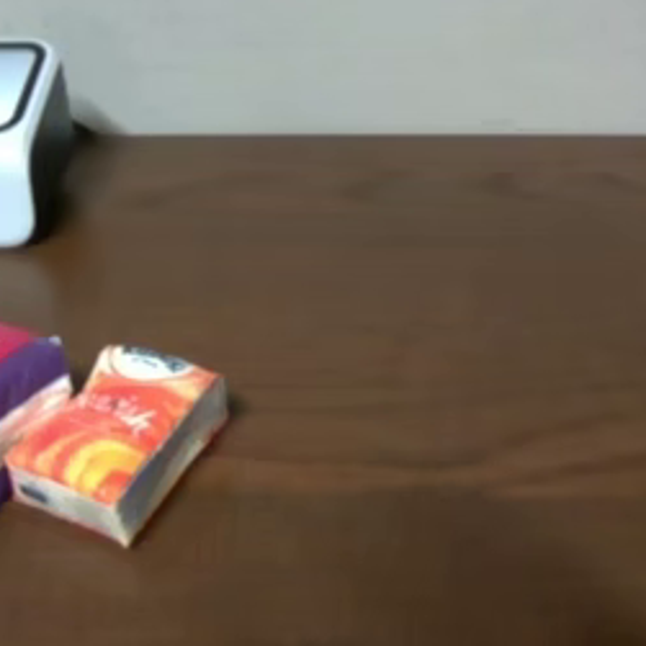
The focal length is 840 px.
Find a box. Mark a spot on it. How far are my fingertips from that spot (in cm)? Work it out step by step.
Where the fingertips would meet: at (348, 568), depth ≈ 9.5 cm
Box: at (104, 456), depth ≈ 29.3 cm
Forward = object depth - fingertip depth = 29.3 - 9.5 = 19.8 cm
Right of the fingertips ≈ -8.6 cm
Down from the fingertips ≈ 3.4 cm
Distance = √(forward² + right² + down²) = √(19.8² + (-8.6)² + 3.4²) = 21.9 cm
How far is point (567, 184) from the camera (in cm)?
52.9
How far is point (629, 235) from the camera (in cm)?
47.4
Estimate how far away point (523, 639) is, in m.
0.261
